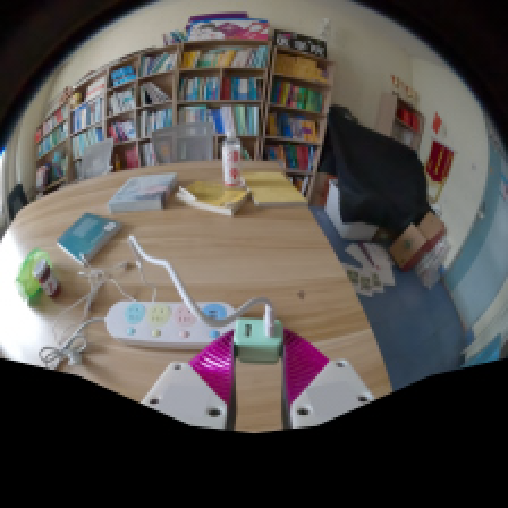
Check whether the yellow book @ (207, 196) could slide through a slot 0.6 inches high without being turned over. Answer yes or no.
No.
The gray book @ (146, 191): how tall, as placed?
1.8 inches.
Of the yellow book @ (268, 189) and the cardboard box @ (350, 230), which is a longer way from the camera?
The cardboard box.
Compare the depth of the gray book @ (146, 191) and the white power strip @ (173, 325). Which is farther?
The gray book.
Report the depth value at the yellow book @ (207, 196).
23.0 inches.
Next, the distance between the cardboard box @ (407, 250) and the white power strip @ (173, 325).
73.9 inches.
